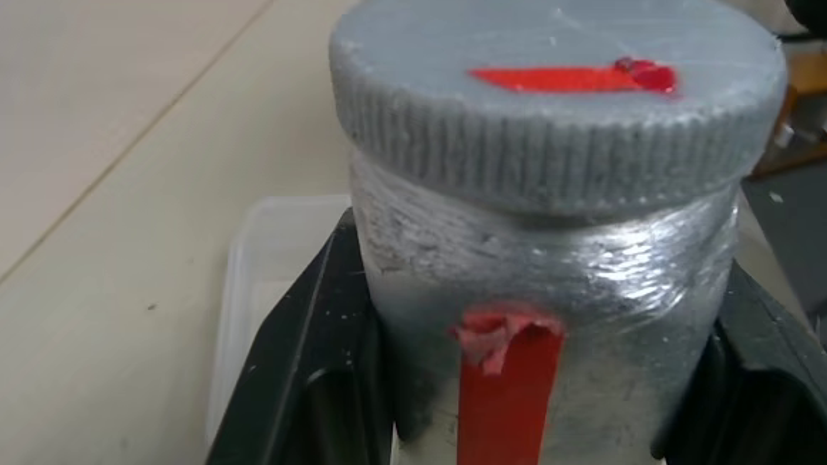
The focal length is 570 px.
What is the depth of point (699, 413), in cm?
6.5
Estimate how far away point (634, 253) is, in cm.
5.4
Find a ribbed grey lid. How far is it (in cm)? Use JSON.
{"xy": [543, 152], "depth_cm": 5.1}
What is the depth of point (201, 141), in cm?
34.0
